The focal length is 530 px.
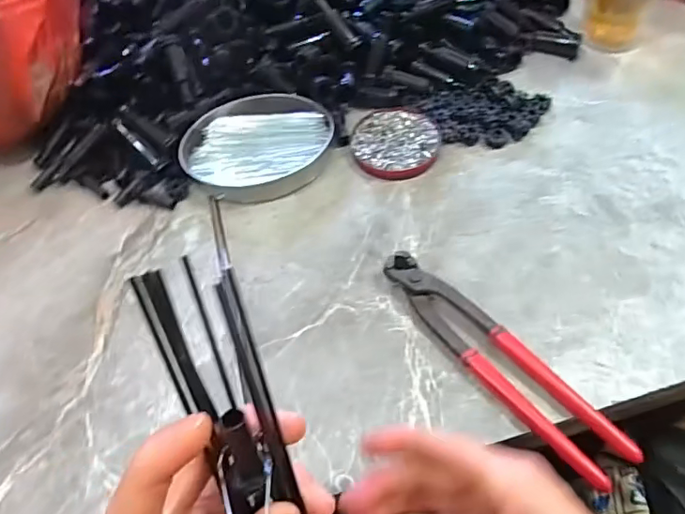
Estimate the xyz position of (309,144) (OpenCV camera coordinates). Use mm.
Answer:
(-31, -103, 485)

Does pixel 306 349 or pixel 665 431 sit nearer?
pixel 306 349

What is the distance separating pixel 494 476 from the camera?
241 millimetres

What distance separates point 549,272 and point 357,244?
15.0 cm

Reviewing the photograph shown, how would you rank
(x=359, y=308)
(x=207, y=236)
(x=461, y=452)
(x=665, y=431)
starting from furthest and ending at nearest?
1. (x=665, y=431)
2. (x=207, y=236)
3. (x=359, y=308)
4. (x=461, y=452)

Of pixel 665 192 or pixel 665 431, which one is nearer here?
pixel 665 192

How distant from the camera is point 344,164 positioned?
1.564ft

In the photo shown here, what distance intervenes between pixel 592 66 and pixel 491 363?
348mm

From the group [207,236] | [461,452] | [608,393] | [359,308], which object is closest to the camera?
[461,452]

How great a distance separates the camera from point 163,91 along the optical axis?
0.49 m

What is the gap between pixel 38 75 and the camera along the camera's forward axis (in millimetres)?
473

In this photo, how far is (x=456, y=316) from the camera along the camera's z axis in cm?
38.3

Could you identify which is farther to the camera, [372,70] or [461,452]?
[372,70]

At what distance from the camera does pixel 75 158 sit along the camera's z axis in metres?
0.49

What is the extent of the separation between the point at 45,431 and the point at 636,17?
0.63m

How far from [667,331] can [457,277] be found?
149 millimetres

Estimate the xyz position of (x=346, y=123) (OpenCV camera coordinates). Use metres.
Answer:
(0.004, -0.126, 0.498)

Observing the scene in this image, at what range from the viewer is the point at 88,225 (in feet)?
1.53

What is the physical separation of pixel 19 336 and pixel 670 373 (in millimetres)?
473

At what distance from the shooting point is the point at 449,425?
34.4 cm

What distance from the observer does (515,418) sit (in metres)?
0.34

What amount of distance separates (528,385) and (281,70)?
1.174 ft

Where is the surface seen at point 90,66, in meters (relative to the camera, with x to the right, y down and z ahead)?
(-0.240, -0.182, 0.502)
